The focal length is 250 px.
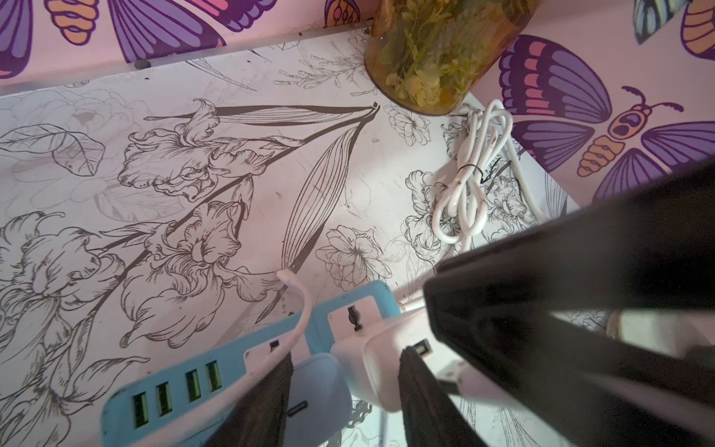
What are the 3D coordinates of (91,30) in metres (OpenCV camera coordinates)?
(-0.221, -0.153, 0.216)

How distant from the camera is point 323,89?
280 millimetres

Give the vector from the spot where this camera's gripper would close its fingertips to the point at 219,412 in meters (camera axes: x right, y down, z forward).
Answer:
(-0.061, 0.036, 0.025)

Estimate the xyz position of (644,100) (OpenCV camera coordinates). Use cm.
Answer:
(32.3, -12.0, 27.1)

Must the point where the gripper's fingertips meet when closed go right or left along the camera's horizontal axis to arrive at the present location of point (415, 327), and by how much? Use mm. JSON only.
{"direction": "right", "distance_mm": 28}

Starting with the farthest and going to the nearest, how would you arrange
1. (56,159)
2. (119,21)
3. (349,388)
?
(119,21), (56,159), (349,388)

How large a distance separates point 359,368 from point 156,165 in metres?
0.20

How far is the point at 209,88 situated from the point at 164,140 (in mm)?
68

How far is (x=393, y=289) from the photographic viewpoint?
20.7 cm

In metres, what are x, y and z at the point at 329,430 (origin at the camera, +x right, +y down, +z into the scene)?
(-0.007, 0.077, 0.097)

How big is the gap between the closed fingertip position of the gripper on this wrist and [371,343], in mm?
11

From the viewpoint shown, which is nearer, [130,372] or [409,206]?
[130,372]

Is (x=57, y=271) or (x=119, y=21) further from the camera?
(x=119, y=21)

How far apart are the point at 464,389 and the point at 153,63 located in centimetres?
33.1

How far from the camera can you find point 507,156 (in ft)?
1.06

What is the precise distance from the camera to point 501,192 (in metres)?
0.29

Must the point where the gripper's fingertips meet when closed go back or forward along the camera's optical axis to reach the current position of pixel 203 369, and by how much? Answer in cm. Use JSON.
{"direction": "forward", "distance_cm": 3.2}

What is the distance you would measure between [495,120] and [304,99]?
0.22m

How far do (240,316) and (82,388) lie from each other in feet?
0.27

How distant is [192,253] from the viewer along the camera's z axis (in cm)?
17.6

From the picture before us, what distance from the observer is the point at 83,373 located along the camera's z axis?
0.14 m

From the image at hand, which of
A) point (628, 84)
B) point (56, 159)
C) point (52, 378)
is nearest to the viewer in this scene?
point (52, 378)

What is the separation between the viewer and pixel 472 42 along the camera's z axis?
0.810ft

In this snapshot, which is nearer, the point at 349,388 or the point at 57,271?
the point at 349,388

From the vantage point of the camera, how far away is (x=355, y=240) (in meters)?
0.21

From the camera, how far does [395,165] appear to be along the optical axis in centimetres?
26.4
